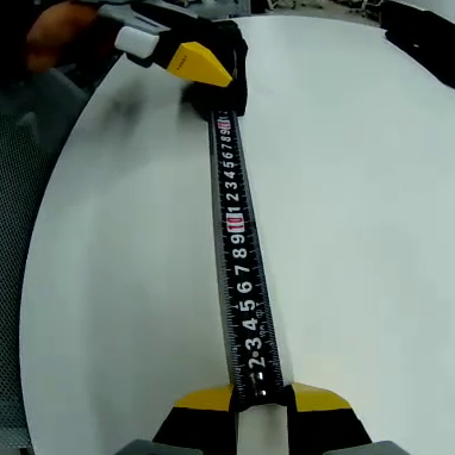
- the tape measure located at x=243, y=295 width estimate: 0.02 m
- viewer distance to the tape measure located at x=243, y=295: 0.13 m
